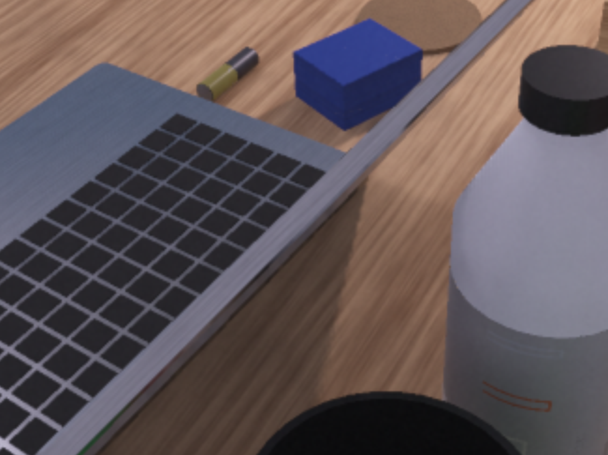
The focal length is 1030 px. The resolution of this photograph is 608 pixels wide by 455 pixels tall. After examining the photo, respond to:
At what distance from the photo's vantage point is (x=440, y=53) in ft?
2.24

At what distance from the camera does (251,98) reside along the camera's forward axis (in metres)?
0.66

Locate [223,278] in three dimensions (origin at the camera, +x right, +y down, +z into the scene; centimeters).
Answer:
(-2.2, 1.4, 28.9)

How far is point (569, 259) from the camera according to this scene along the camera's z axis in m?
0.32

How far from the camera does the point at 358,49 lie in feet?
2.07

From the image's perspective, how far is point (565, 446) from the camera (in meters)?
0.38

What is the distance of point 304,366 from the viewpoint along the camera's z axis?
489mm

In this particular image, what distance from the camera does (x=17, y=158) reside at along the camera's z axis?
598 millimetres

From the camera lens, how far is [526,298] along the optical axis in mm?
330

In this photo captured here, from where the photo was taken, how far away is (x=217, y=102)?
65.4cm
